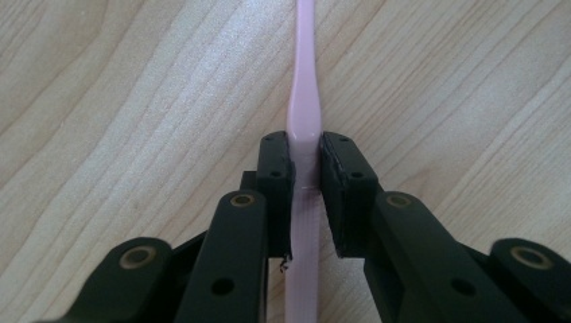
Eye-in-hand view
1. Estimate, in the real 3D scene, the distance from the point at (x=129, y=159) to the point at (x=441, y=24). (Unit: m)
About 0.126 m, straight-line.
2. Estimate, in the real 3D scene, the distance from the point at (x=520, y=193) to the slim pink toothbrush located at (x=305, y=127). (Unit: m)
About 0.096 m, straight-line.
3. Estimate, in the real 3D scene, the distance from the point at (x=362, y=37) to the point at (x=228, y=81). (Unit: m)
About 0.052 m, straight-line.
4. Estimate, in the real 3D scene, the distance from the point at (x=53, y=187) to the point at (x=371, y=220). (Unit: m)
About 0.115 m, straight-line.
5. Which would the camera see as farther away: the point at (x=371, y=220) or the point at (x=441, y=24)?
The point at (x=441, y=24), it's more distant.
